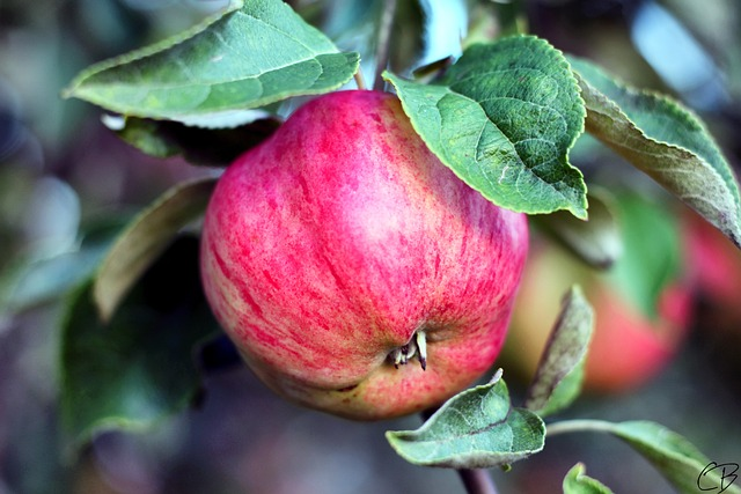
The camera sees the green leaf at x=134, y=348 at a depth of 0.337 m.
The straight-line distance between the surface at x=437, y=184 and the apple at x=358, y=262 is 0.024 m.
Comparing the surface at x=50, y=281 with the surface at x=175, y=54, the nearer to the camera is the surface at x=175, y=54.
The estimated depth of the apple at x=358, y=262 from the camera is 0.247 m.
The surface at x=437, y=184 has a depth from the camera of 0.252 m.
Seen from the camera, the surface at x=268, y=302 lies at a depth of 0.253 m.
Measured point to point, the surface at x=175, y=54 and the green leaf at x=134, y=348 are 0.123 m apart.
